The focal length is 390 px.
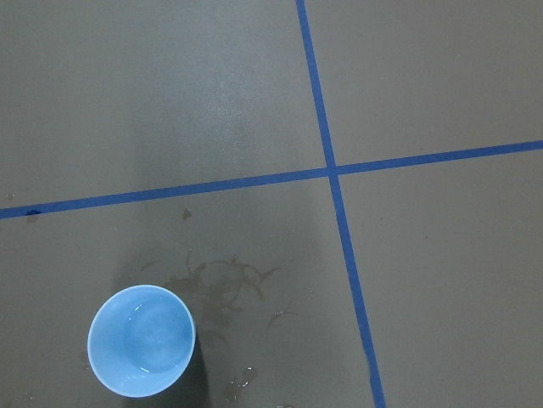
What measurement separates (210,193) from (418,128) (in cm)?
23.7

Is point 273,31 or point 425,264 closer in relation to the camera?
point 425,264

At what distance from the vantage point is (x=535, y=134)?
43.7cm

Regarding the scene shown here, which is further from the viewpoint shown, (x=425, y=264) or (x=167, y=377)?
(x=425, y=264)

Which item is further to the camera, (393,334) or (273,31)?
(273,31)

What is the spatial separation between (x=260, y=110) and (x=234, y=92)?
0.036 metres

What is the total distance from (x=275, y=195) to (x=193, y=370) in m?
0.182

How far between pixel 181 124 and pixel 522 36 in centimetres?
41.7

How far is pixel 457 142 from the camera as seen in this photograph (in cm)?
42.9

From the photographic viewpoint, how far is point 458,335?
14.91 inches

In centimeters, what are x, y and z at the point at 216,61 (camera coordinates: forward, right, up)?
(43.7, -6.1, 15.7)

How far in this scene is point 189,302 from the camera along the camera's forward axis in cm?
37.3

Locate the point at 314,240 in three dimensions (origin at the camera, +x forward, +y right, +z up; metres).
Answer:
(0.394, 0.043, -0.038)

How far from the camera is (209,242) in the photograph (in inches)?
15.25

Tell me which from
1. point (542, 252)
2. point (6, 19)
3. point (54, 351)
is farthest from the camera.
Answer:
point (6, 19)

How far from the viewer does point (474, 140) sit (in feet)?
1.413

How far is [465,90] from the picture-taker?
445mm

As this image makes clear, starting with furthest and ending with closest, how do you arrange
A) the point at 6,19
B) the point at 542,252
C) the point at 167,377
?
the point at 6,19 > the point at 542,252 > the point at 167,377

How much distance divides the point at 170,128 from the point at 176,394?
0.852 ft

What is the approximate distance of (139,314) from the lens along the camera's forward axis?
36.1cm

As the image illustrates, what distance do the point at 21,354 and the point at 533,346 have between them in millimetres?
483

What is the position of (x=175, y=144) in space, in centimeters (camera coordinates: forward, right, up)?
(41.1, -10.1, 6.1)

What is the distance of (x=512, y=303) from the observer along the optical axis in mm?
389
